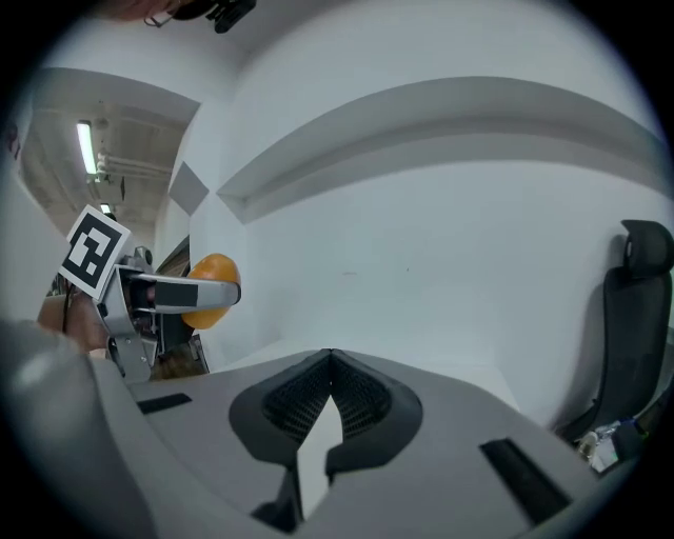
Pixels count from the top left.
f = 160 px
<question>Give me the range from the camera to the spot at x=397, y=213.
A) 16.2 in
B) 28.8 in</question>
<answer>A) 16.2 in</answer>
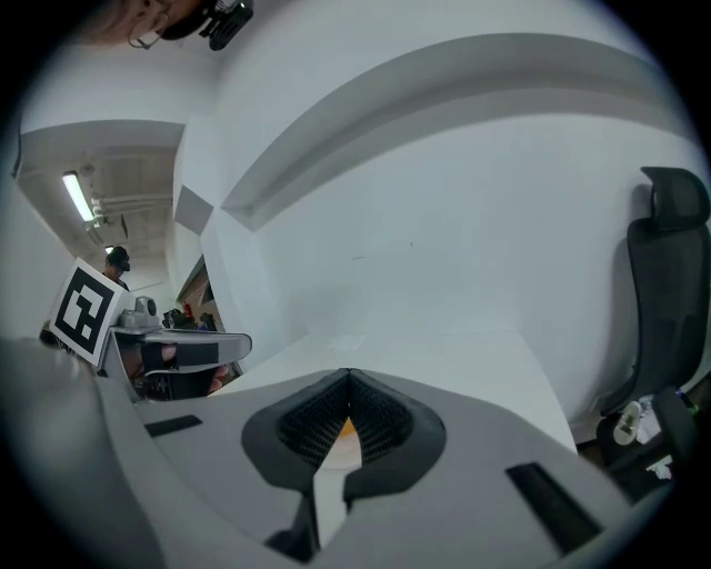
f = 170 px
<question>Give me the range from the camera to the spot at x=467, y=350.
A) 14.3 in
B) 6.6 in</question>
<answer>A) 14.3 in</answer>
